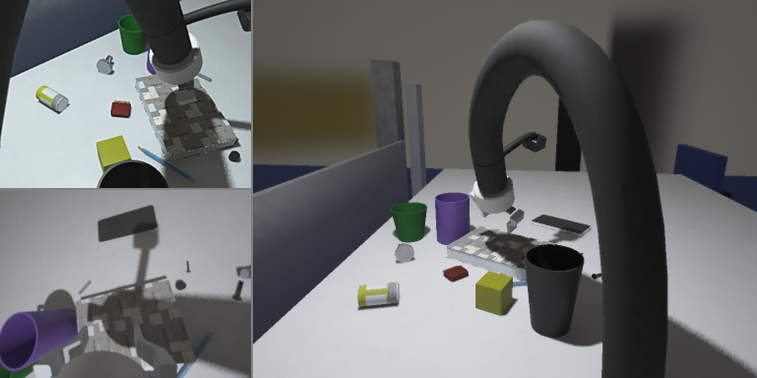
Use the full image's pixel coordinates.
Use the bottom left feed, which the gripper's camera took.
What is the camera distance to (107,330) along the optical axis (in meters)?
0.207

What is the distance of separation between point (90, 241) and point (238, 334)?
35.6cm

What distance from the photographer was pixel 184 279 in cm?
22.0

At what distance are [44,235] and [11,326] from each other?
0.282 metres

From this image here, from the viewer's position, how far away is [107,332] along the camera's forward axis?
207 millimetres

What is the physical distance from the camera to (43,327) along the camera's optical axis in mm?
158

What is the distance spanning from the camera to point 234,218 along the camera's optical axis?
0.731 ft

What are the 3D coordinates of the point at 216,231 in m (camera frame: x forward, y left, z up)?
(0.225, -0.182, 0.108)

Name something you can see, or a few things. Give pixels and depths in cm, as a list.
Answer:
- cap (180, 286): 20.8 cm
- bolt (188, 267): 21.8 cm
- pencil (197, 354): 19.0 cm
- mug (24, 336): 19.2 cm
- book (130, 310): 20.5 cm

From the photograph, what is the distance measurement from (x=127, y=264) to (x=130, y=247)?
0.043 metres

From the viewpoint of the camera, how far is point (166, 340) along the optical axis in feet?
0.609

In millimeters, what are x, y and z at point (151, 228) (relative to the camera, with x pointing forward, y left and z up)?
(245, -57, 127)

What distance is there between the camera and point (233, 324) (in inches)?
7.64

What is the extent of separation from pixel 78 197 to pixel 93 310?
0.352 meters

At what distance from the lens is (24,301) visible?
11.50 inches
